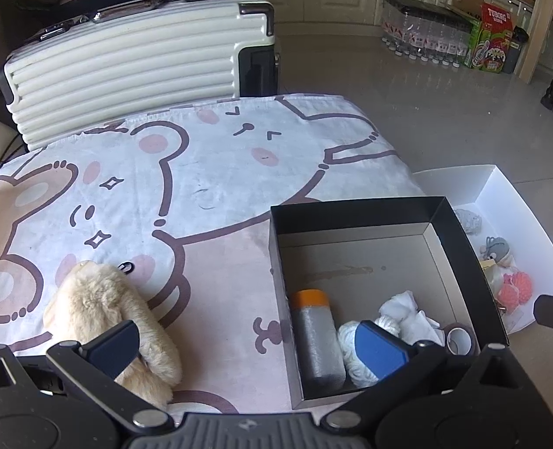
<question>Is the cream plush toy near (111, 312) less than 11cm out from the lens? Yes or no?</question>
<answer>no</answer>
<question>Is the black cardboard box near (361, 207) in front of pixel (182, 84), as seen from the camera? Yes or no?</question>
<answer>yes</answer>
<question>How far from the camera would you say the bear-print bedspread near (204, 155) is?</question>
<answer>46.2cm</answer>
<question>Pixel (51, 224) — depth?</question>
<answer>37.8cm</answer>
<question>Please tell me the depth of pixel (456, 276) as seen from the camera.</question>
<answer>32.1cm</answer>
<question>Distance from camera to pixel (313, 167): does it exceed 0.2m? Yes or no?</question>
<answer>yes</answer>
